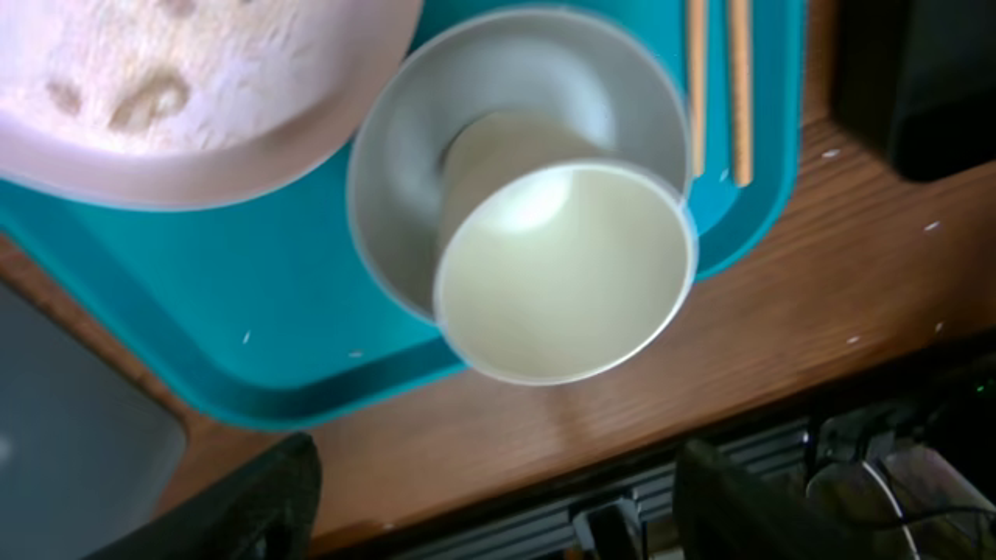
Find the gripper-frame vertical offset from the pointing axis to the pale pink plate located at [189, 78]. Round it. Up: 6 cm.
The small white cup located at [564, 271]: how far in front of the fingers, along the direction the hand points? Round it. Around 8 cm.
Sighting down the gripper, is the small white cup located at [564, 271] within 1 cm of that line? Yes or no? No.
